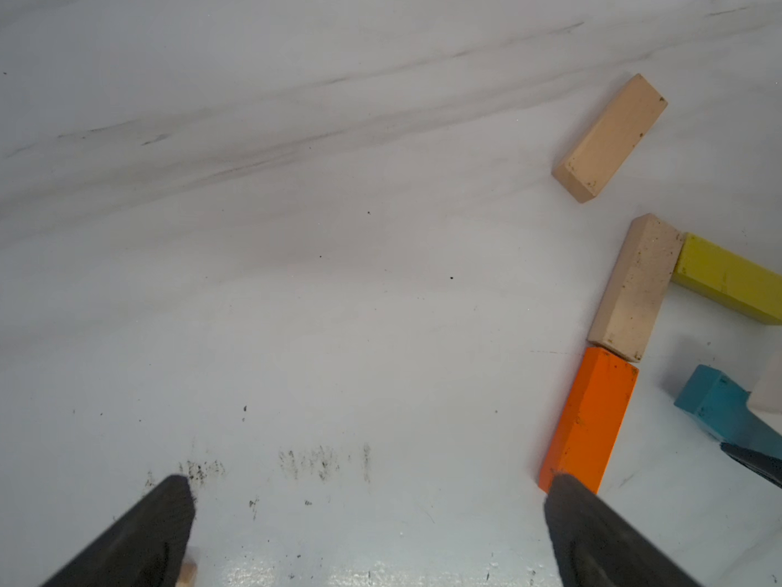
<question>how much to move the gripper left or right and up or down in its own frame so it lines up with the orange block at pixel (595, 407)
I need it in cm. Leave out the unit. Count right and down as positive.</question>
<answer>(13.4, 7.3)</answer>
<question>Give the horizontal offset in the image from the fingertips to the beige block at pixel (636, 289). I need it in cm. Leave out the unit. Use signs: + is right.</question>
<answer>16.7</answer>
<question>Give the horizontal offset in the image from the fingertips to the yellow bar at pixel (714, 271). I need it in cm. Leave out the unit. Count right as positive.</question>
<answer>22.5</answer>
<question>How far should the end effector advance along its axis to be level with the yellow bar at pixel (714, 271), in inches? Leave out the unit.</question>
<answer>6.3</answer>
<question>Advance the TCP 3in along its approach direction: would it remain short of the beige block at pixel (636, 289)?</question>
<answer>yep</answer>
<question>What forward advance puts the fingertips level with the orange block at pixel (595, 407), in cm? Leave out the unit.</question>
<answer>10.6</answer>
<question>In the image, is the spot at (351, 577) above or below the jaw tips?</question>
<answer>below</answer>
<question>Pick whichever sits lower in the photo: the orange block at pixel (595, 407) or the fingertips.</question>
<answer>the fingertips</answer>
